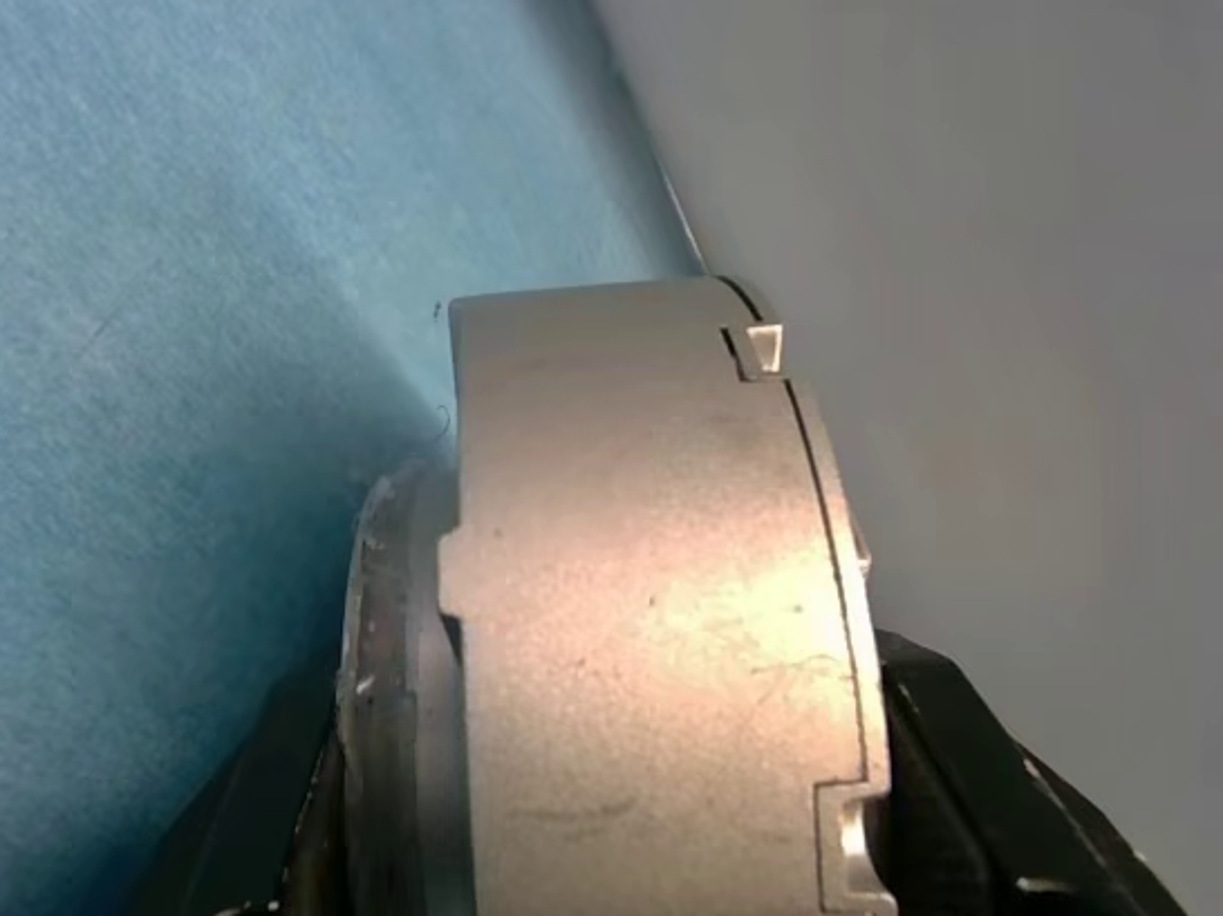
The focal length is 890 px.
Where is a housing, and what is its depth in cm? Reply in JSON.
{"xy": [652, 679], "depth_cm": 6.4}
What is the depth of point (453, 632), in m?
0.065
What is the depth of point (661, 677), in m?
0.064
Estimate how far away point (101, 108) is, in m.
0.102
